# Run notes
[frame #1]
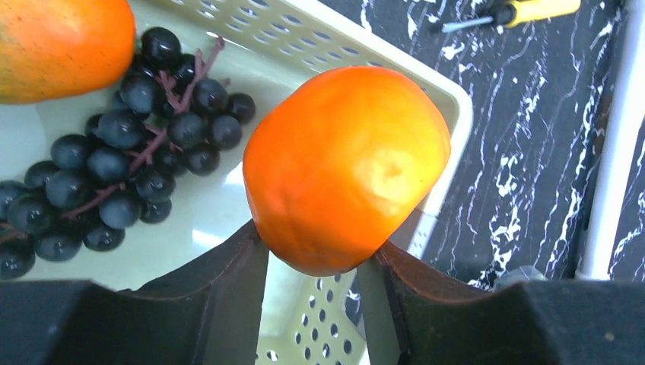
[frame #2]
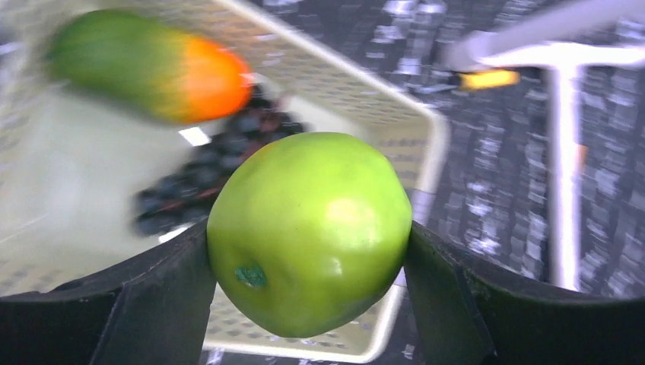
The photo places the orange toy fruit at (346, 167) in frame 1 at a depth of nine centimetres.
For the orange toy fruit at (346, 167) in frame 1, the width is seven centimetres.
